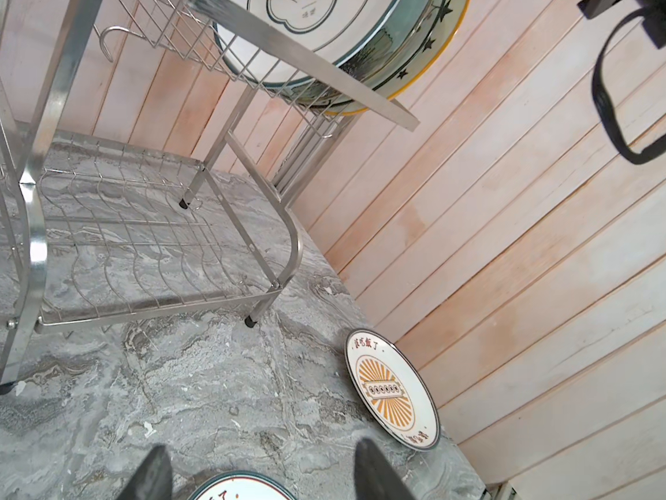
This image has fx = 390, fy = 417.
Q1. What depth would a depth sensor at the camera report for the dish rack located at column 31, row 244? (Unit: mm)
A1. 226

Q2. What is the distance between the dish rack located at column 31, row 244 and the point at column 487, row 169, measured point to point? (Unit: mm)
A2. 719

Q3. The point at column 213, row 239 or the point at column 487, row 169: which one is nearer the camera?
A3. point at column 213, row 239

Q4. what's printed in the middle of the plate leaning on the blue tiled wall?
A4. the wall is actually pale pinkish wood planks, and the plate leaning on it has an orange sunburst design.

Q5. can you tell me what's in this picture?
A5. a metal wire dish rack with plates on its upper level stands on a grey marbled surface by a wood plank wall, with one more plate leaning on the wall and another partly visible between the gripper fingers.

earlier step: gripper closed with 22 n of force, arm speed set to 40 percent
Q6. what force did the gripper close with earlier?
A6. 22 n

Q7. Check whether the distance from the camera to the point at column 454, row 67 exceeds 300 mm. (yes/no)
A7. yes

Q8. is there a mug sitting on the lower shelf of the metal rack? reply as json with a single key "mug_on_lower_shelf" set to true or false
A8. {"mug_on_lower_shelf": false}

